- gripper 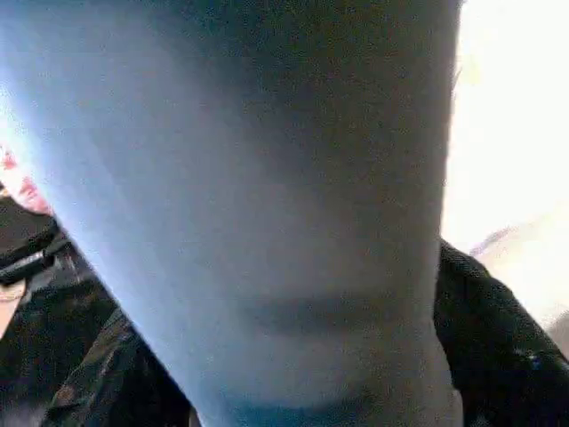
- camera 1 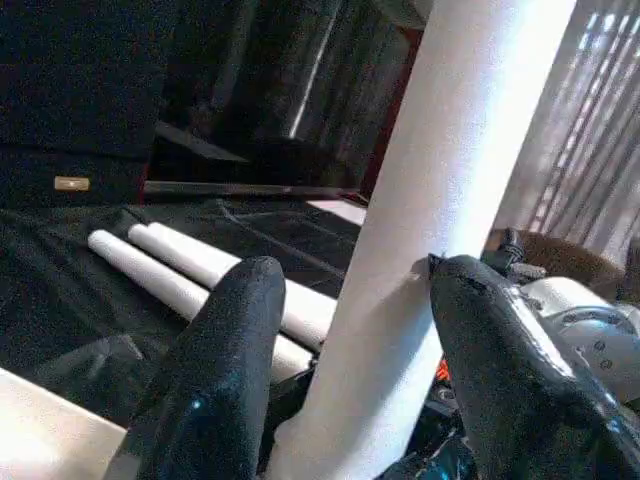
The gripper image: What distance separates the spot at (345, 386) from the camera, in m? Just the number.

0.061

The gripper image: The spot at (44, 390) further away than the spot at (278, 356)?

yes

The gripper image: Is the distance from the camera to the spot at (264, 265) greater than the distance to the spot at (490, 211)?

no

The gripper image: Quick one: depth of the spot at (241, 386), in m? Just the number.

0.061

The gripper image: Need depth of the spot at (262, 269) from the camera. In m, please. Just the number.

0.049

